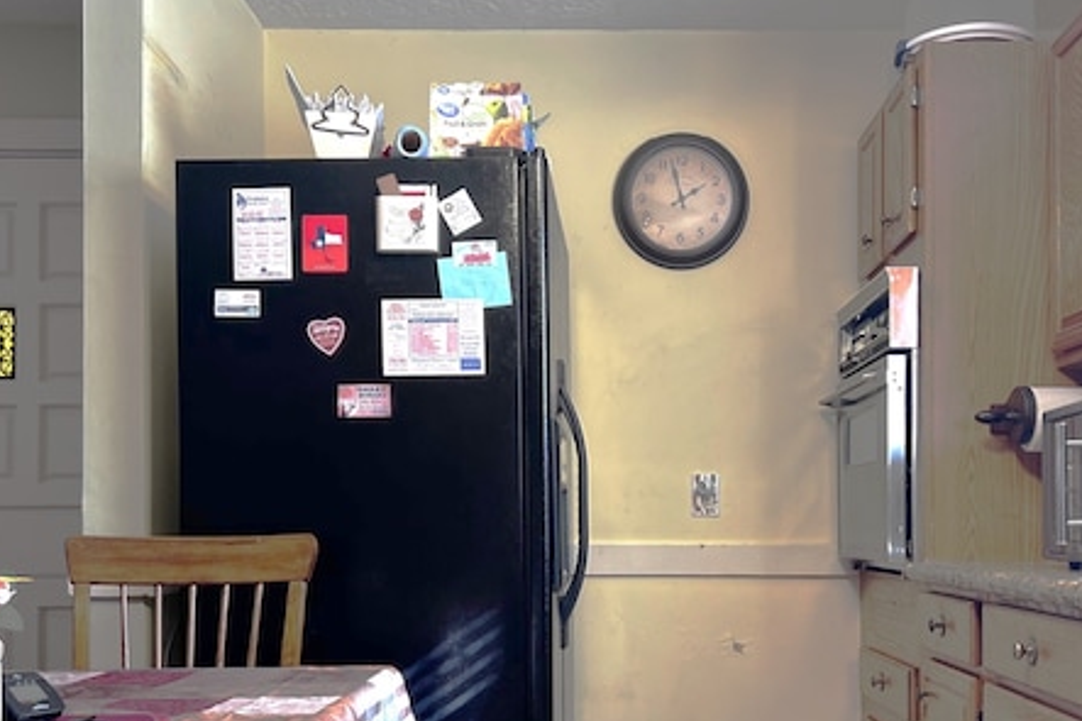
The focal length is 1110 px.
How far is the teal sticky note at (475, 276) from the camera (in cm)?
228.3
